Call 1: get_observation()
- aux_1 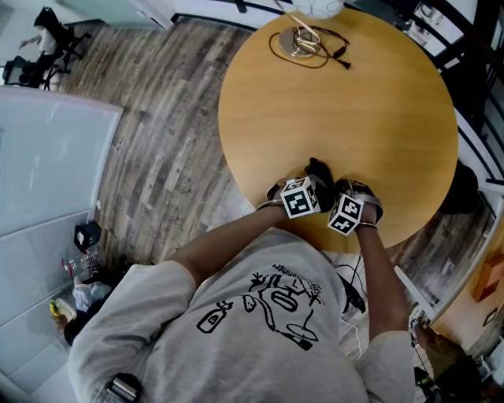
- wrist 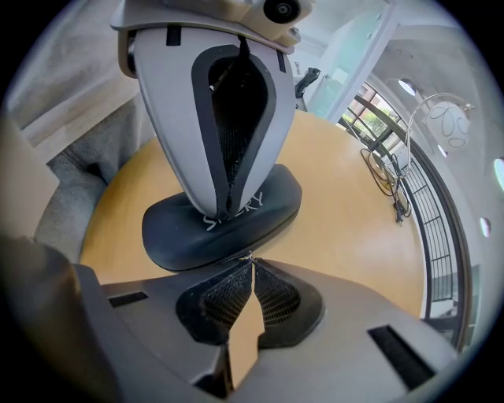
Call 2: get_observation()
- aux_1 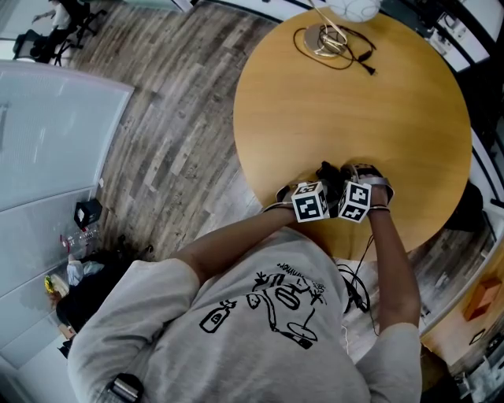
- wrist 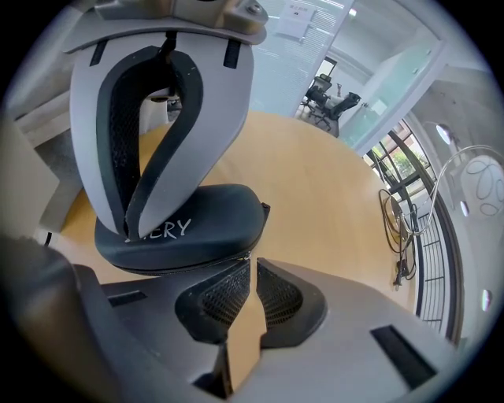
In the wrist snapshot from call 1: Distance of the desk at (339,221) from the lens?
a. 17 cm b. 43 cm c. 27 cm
a
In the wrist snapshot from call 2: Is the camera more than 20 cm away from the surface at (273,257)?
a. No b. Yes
a
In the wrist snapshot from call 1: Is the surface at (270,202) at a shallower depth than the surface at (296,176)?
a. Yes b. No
a
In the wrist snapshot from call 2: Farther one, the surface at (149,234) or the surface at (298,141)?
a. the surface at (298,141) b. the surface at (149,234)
a
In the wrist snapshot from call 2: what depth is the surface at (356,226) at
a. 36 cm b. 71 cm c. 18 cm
c
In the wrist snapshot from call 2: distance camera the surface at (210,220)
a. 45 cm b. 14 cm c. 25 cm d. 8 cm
d
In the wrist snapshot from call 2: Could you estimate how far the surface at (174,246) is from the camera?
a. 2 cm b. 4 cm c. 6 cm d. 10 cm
c
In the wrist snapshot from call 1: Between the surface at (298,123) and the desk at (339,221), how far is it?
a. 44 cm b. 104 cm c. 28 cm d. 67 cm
c
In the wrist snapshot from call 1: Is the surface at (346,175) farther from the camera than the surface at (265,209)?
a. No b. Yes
b
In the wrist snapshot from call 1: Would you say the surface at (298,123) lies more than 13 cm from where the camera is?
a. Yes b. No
a
